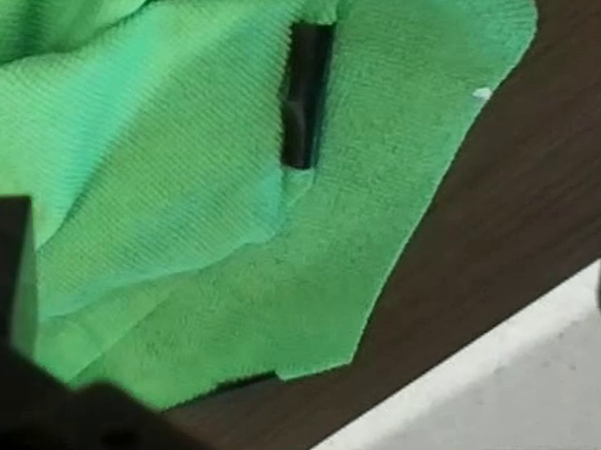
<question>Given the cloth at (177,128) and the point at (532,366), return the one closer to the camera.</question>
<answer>The cloth at (177,128).</answer>
